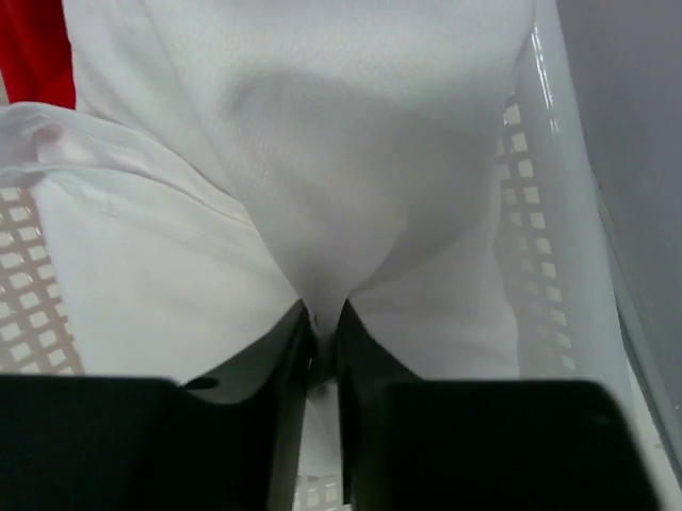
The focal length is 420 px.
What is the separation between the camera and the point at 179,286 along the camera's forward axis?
0.557 ft

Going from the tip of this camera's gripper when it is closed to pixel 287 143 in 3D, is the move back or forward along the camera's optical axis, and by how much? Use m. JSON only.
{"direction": "back", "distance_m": 0.019}

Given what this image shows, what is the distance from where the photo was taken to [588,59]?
0.777ft

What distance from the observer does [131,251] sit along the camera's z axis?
0.169 m

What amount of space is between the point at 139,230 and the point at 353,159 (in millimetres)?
93

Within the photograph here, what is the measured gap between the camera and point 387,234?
14.3 centimetres

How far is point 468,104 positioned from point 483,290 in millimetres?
72

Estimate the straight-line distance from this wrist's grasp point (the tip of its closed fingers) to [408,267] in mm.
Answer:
34

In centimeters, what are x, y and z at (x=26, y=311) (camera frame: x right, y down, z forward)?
(-14.9, 2.3, 19.5)

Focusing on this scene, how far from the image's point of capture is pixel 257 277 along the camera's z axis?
167 mm

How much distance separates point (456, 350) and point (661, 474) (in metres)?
0.246

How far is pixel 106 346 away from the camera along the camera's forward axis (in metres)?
0.178

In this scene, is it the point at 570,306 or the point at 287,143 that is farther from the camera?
the point at 570,306

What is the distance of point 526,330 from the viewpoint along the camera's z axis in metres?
0.219

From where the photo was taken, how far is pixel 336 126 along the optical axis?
5.16 inches

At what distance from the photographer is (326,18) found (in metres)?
0.125

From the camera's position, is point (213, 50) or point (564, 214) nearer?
point (213, 50)

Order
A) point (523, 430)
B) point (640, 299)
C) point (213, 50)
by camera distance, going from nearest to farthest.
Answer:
point (523, 430) < point (213, 50) < point (640, 299)

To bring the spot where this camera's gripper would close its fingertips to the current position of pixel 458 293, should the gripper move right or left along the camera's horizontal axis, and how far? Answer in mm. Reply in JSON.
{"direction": "right", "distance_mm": 52}

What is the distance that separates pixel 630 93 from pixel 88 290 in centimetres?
28.7

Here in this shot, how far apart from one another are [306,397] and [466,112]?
0.349ft

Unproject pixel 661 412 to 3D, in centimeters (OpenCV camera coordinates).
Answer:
(21.9, 10.3, 28.2)

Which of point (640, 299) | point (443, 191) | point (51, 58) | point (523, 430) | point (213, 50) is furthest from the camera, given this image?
point (640, 299)

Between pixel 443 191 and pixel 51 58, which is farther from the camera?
pixel 51 58

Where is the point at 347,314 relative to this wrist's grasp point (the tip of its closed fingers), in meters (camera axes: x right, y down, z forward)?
(0.008, -0.001, -0.026)

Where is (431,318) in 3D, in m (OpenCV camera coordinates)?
(0.035, 0.022, 0.162)

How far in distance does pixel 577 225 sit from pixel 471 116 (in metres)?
0.079
